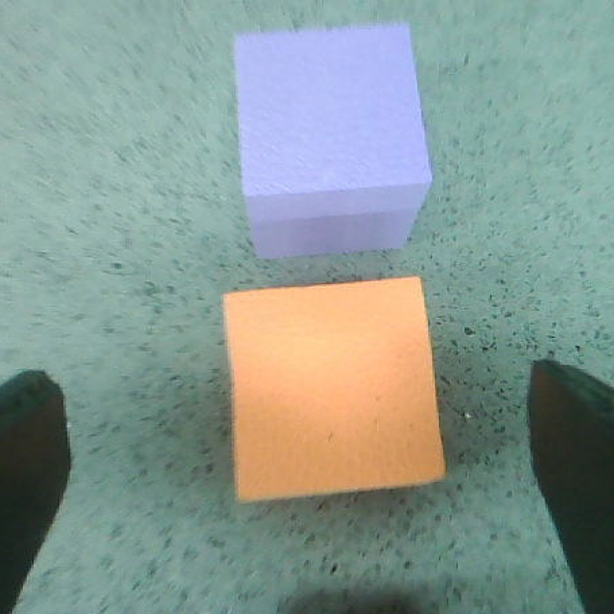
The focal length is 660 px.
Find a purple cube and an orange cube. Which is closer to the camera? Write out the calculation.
Purple cube: at (334, 150), depth ~ 21.3 cm
Orange cube: at (330, 358), depth ~ 18.9 cm
Comparison: 18.9 < 21.3
Closer: orange cube
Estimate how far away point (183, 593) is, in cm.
22.4
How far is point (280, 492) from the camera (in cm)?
17.8
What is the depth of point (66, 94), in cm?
29.1
